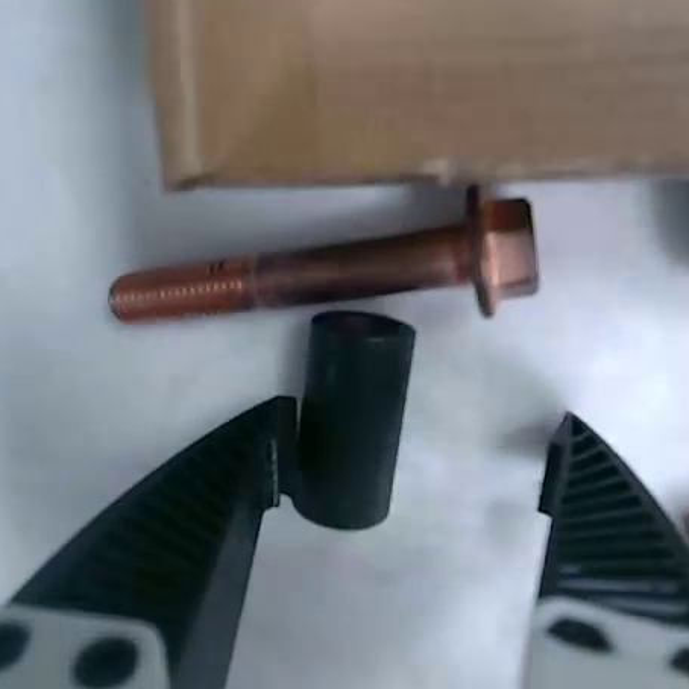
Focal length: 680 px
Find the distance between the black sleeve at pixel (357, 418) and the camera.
Approximately 12.0 cm.

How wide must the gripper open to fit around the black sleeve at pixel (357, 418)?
Roughly 1.9 cm.

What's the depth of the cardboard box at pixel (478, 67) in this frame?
11.0 cm.

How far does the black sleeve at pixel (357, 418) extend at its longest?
4.0 cm.

